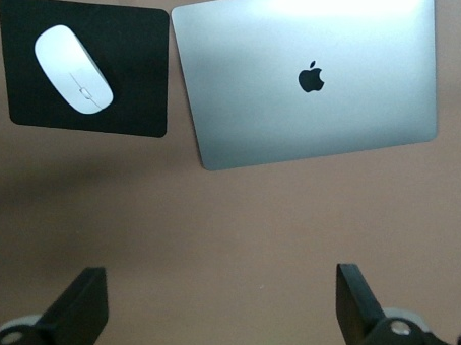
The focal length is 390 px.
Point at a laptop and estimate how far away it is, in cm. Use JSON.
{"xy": [319, 70], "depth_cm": 47.7}
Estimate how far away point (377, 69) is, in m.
0.475
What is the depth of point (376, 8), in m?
0.454
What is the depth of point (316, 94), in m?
0.486
